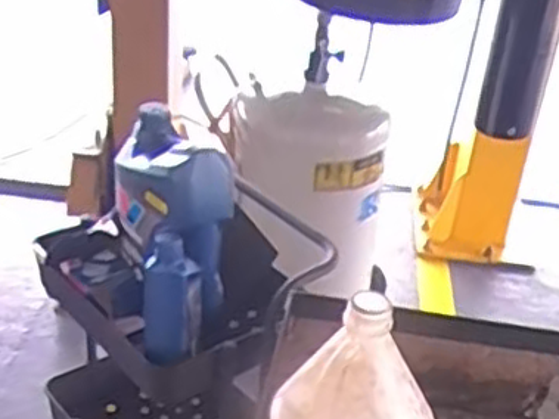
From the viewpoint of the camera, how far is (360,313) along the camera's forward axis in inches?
27.09

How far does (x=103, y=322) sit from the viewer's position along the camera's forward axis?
1.23 metres

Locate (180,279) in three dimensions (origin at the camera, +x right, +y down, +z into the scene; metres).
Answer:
(-0.125, 0.089, 1.095)

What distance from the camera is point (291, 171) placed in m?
1.91

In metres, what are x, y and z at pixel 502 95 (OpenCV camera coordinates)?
(0.581, -0.293, 2.316)

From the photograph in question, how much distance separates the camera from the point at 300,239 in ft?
4.24

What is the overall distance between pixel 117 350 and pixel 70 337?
1.14m

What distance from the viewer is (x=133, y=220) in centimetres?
123.0

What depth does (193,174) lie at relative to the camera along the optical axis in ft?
3.63

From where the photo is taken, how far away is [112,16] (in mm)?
2402

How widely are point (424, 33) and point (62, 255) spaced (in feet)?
5.00

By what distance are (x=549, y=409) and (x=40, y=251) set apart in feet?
2.50

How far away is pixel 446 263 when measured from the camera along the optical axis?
274.6 cm

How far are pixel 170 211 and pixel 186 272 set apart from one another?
91mm

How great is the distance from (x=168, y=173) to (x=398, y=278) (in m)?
1.66

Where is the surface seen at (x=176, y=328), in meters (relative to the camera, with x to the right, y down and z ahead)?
(-0.137, 0.158, 1.143)

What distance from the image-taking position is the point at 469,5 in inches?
101.80
